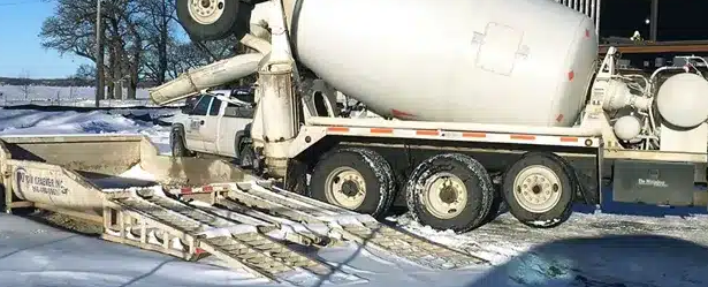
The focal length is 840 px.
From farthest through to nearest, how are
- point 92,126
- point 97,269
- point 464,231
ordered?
point 92,126, point 464,231, point 97,269

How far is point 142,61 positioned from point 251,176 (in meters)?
50.8

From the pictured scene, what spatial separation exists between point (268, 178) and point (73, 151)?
327 centimetres

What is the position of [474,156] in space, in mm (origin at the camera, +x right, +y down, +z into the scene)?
(1588, 166, 11067)

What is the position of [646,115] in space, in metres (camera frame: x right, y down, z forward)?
(3.77, -0.36, 10.84)

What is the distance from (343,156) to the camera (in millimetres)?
11490

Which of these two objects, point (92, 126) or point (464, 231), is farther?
point (92, 126)

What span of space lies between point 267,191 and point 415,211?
1.97 m

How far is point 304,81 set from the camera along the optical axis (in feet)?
39.2

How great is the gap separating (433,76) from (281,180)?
2.67 metres

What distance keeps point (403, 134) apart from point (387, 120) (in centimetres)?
55

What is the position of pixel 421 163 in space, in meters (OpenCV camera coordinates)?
(0.91, 0.26, 11.26)

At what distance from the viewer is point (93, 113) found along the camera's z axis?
3408cm

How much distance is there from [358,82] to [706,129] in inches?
175

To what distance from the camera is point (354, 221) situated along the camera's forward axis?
9598 mm

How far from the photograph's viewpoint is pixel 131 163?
13.4 m

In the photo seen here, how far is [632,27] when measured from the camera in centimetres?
4045

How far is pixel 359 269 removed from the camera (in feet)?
27.2

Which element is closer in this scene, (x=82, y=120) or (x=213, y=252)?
(x=213, y=252)

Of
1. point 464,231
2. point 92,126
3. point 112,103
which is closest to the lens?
point 464,231

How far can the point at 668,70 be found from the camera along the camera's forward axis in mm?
10926

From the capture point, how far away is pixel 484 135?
10671mm

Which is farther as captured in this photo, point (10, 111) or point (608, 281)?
point (10, 111)
